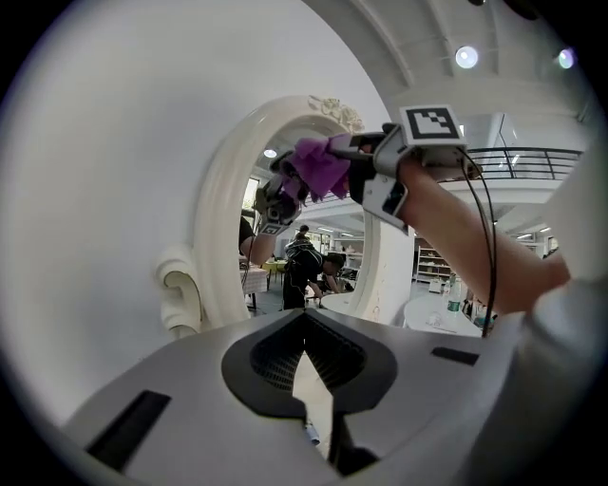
How much deeper does point column 409, row 266 sit in the image than the cloth near column 319, row 166?
A. 2427 mm
B. 959 mm
C. 603 mm
D. 1526 mm
B
Which is at a greater distance from the camera, point column 237, row 233 or point column 347, row 126?
A. point column 237, row 233
B. point column 347, row 126
B
How far is point column 359, row 135 from me, looking through this camera?
A. 75 mm
B. 767 mm
C. 354 mm
D. 163 mm
D
Let me know the depth of point column 172, row 202.
A. 135 mm
B. 90 mm
A
What distance is point column 386, row 166 from the camera at?
A. 290 mm
B. 136 mm
B
Point column 367, row 266 is how far from the camera?
A. 931 mm
B. 118 mm
C. 467 mm
D. 234 mm
C
